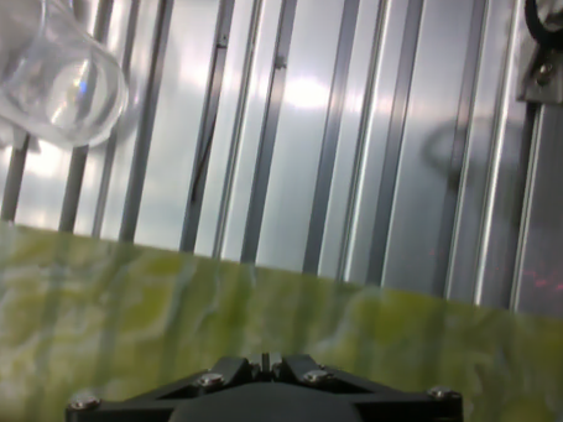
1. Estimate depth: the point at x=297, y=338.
34.8 centimeters
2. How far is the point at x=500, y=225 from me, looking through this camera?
34.7 centimeters
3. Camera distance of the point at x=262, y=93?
36.2 centimeters
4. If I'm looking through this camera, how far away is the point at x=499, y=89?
35.4 centimeters
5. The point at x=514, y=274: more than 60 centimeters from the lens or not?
Nope
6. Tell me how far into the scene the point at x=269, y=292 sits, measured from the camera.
35.1 centimeters
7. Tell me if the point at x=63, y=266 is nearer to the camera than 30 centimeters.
Nope
